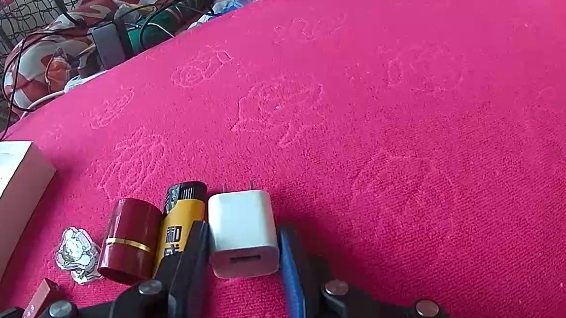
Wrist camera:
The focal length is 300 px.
Compared to 4.2 centimeters, is the white USB charger @ (239, 216) wider? No.
How long is the white USB charger @ (239, 216) from one end to the other? Roughly 3.7 centimeters.
Distance of the white USB charger @ (239, 216) from the lens? Roughly 11.8 centimeters.
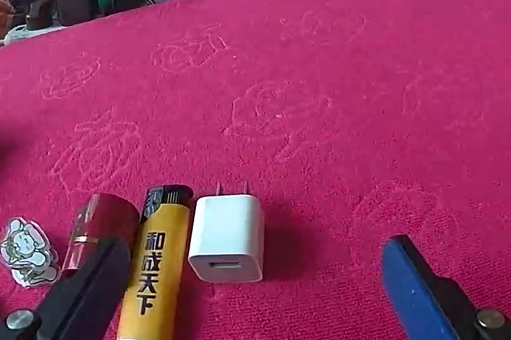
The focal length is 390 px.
Distance of the yellow lighter from the lens? Roughly 15.6 centimeters.
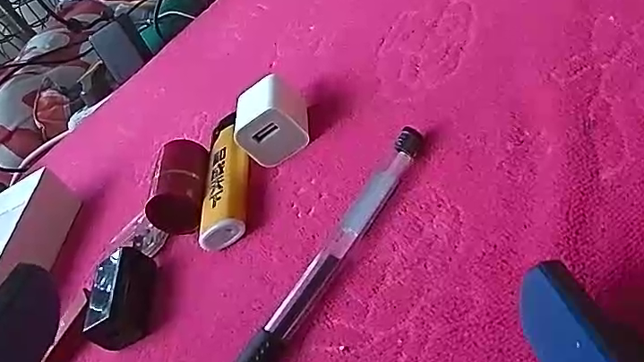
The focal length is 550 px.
Distance of the white charger cube @ (271, 115) from the lens? Roughly 23.2 centimeters.
